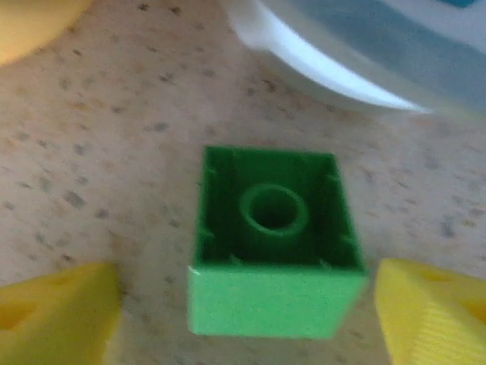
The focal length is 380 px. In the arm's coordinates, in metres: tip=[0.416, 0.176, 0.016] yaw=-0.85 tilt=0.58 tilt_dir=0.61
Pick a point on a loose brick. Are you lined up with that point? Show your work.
Loose brick: pixel (275, 240)
Spot straight below the gripper: (244, 278)
Error right in the image ≈ 0.004 m
Error up in the image ≈ 0.012 m
Image right, in the arm's axes = (cos(yaw), sin(yaw)) = (cos(-0.85), sin(-0.85)) = (0.660, -0.751)
Image up, in the arm's axes = (-sin(yaw), cos(yaw)) = (0.751, 0.660)
Move = error right * image right + error up * image up = 0.004 * (0.660, -0.751) + 0.012 * (0.751, 0.660) = (0.012, 0.005) m
Target = tip + move = (0.416, 0.176) + (0.012, 0.005) = (0.428, 0.181) m
Distance to move = sqrt(0.012^2 + 0.005^2) = 0.013 m
Lined up (within 0.02 m)? 0.013 < 0.02, so yes
